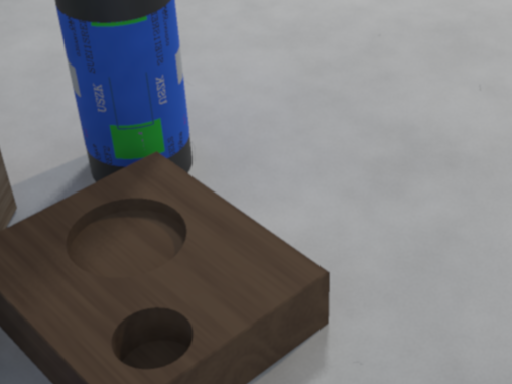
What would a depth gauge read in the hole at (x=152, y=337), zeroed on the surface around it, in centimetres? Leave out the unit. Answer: 1.5
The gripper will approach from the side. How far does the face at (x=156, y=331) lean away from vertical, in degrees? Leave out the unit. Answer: 0
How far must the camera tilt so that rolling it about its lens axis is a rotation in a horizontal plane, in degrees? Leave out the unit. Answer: 51
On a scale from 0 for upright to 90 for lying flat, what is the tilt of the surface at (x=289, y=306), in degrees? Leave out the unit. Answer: 1
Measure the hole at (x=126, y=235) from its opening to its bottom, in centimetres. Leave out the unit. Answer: 0.6
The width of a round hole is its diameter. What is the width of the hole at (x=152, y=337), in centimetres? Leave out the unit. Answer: 2.5
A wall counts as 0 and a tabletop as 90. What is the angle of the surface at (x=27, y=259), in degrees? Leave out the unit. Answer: 90
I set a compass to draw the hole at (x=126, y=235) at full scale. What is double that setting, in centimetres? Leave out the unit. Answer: 4.1
